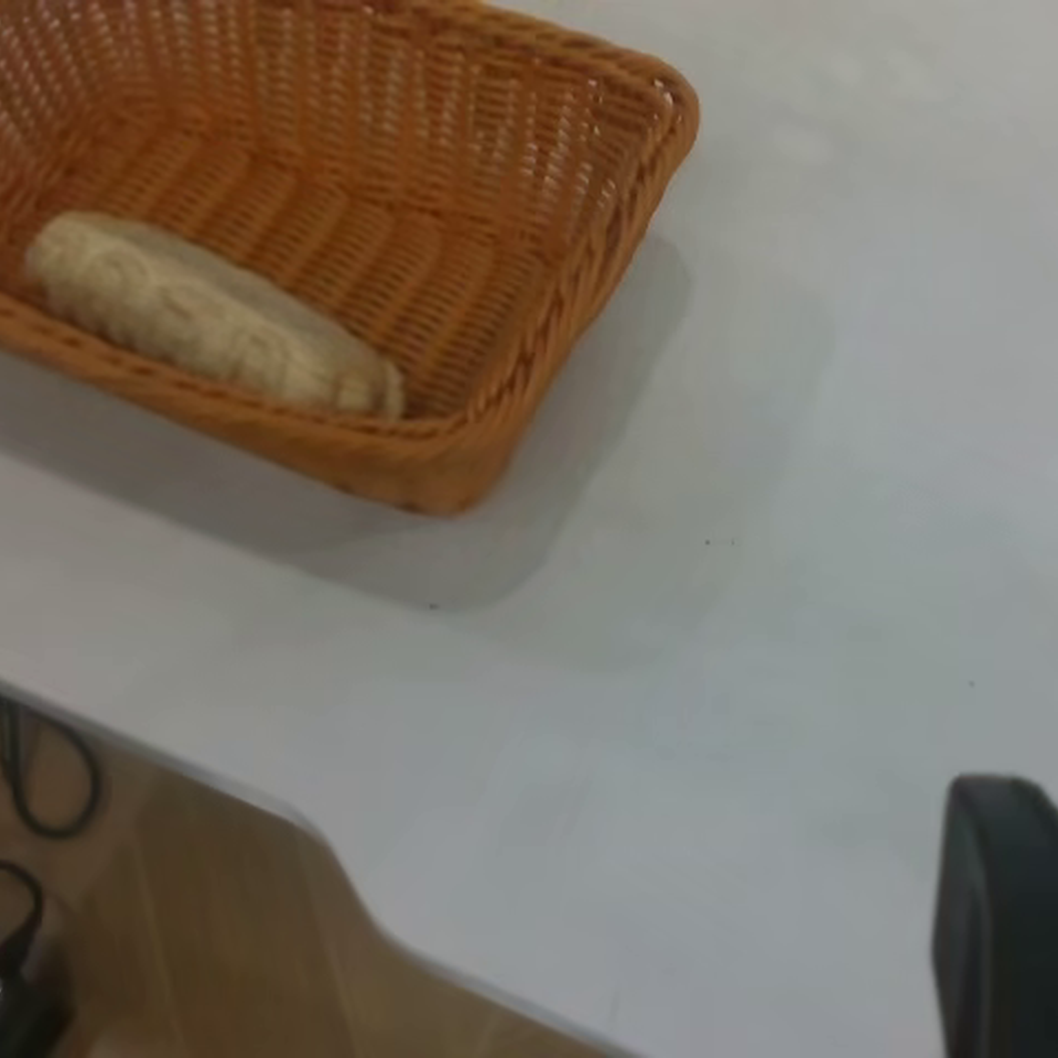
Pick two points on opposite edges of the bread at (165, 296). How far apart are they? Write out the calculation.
Physical size ≈ 13.7 cm
Opposite edges: (35, 245), (401, 391)
Apparent size = √((401 - 35)² + (391 - 245)²) = 394 px
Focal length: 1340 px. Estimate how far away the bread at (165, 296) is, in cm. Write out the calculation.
Depth = focal length × physical size / apparent size = 1340 × 13.7 / 394 = 46.6 cm
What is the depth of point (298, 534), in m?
0.48
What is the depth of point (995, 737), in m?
0.45
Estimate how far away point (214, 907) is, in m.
1.40
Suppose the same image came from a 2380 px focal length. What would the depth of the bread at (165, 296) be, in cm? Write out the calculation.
Depth = focal length × physical size / apparent size = 2380 × 13.7 / 394 = 82.8 cm
